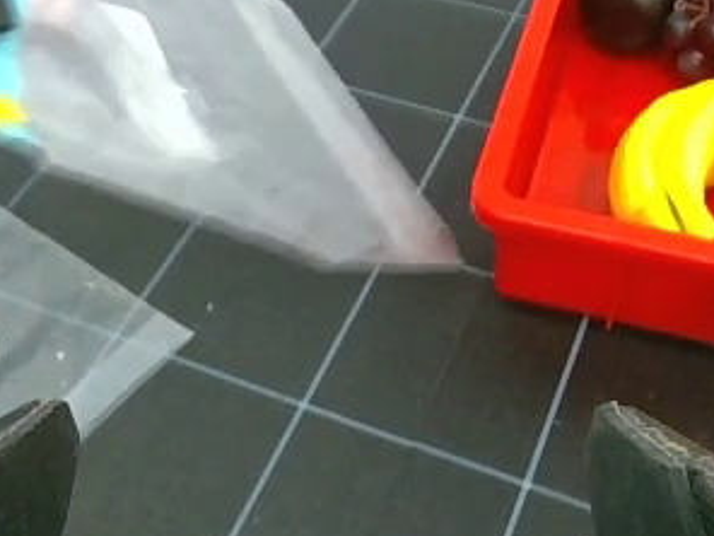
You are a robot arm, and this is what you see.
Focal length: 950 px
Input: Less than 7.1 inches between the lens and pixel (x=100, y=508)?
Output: Nope.
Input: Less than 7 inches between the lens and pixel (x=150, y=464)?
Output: Nope.
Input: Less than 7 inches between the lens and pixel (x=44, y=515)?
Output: Yep.
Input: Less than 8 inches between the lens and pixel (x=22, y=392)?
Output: Nope.
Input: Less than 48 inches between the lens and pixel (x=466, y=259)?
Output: Yep.
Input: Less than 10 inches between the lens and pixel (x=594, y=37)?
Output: Nope.
